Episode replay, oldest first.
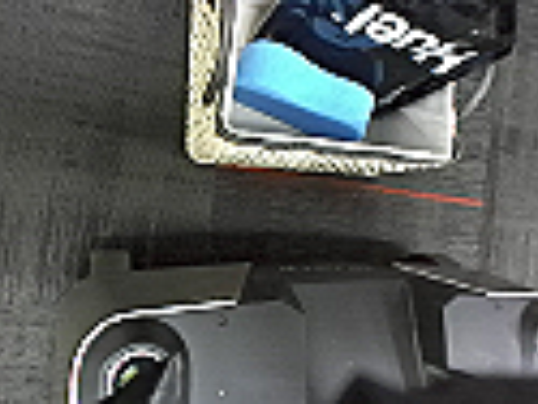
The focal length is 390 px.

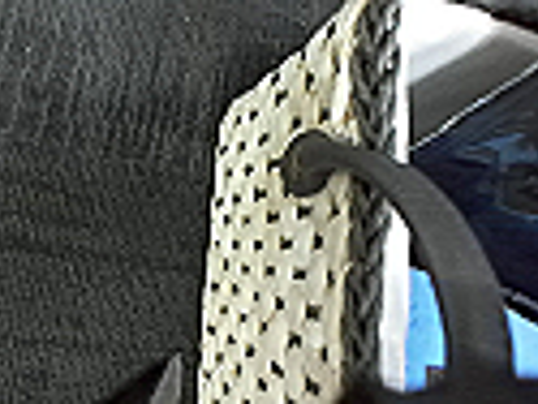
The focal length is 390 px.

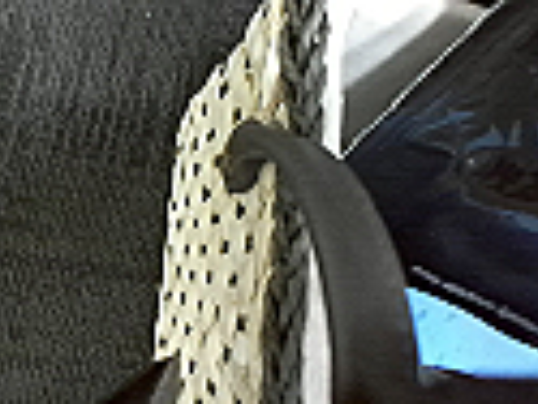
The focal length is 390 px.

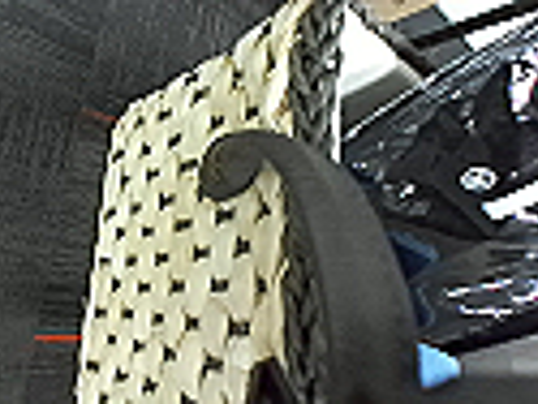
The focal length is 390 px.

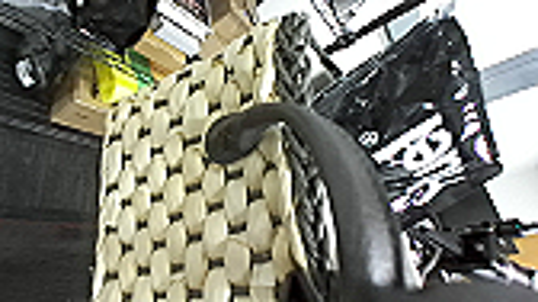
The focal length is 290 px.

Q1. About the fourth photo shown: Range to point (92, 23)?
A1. That's 56.5 cm.

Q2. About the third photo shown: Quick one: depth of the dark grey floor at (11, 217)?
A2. Roughly 22.5 cm from the viewpoint.

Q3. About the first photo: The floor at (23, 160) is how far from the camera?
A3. Roughly 52.2 cm from the viewpoint.

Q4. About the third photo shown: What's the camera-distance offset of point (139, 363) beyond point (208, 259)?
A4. The gap is 6.1 cm.

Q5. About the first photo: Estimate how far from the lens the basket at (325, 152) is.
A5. About 54.9 cm.

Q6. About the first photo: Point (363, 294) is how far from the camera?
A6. 50.7 cm or so.

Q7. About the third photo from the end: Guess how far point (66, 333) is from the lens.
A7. About 23.1 cm from the camera.

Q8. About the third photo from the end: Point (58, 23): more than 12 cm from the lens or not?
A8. yep

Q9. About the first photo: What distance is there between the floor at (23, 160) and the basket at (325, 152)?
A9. Approximately 43.1 cm.

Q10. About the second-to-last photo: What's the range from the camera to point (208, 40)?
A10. Looks like 73.0 cm.

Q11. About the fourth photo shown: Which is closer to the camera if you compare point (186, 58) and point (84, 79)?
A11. Point (84, 79) is the nearer one.

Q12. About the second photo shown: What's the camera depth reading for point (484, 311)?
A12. Point (484, 311) sits about 9.3 cm away.

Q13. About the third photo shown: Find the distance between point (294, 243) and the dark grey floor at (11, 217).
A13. ~19.8 cm

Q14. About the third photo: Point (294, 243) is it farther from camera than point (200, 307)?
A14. nope

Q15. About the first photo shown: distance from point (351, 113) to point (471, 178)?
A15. Somewhere around 44.4 cm.

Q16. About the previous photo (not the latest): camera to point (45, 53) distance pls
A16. It's about 51.2 cm away.

